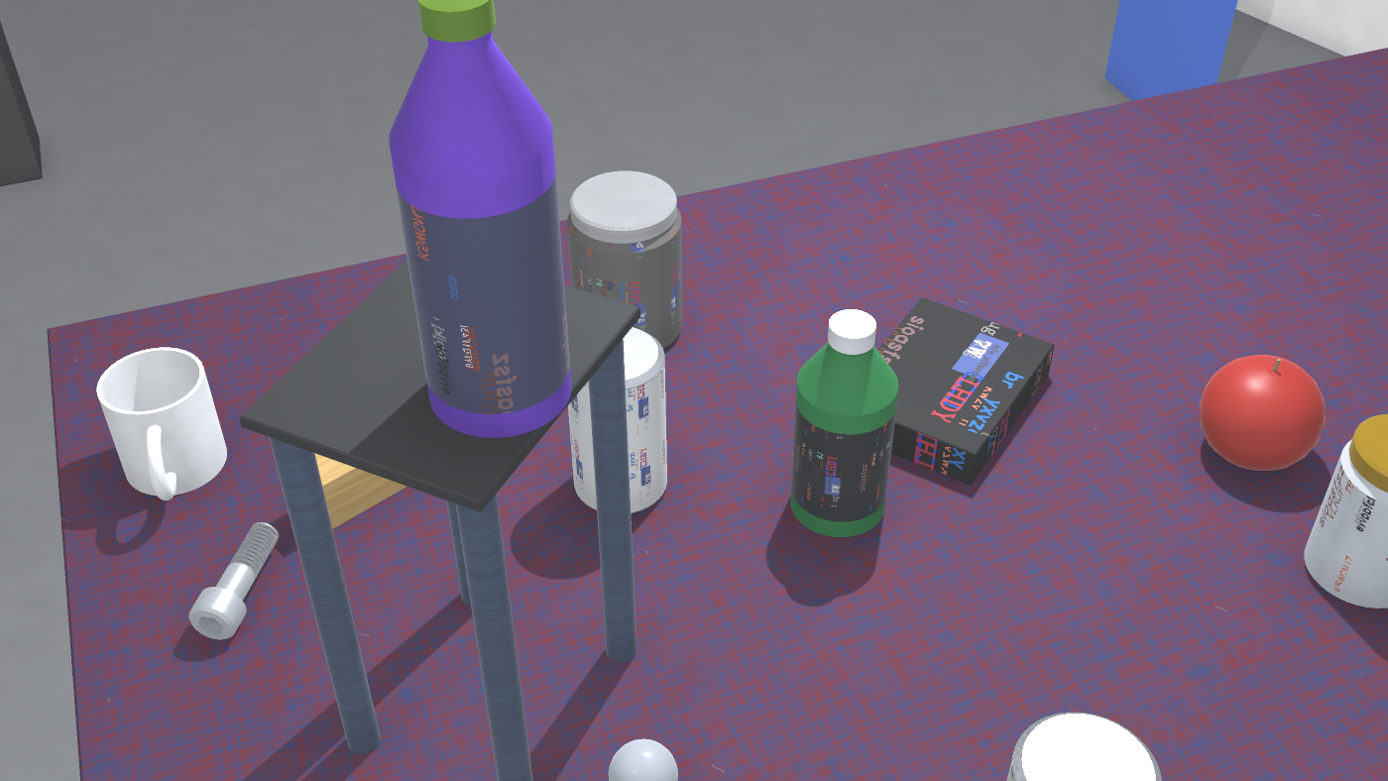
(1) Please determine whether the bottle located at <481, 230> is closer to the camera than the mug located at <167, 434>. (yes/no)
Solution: yes
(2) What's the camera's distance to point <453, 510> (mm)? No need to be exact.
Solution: 921
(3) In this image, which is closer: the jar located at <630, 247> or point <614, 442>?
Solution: point <614, 442>
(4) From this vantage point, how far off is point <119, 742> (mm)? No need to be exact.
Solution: 898
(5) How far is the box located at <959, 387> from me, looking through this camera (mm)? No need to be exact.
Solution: 1095
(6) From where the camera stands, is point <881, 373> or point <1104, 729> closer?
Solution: point <1104, 729>
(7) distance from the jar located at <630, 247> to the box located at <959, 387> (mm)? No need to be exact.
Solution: 262
